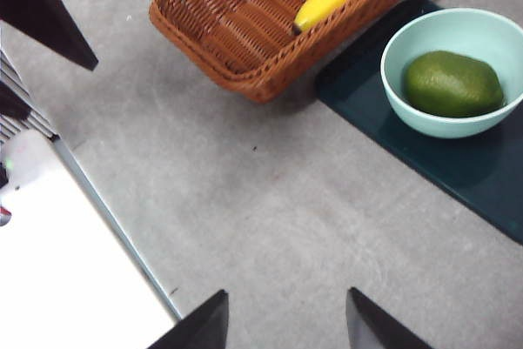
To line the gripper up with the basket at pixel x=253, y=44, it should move thirty-six millimetres left and eighty-three millimetres up.
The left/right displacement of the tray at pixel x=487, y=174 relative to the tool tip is one hundred seventy-one millimetres right.
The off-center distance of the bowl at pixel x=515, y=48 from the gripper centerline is one hundred ninety millimetres right.
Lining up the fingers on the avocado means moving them one hundred thirty-seven millimetres right and forty-nine millimetres up.
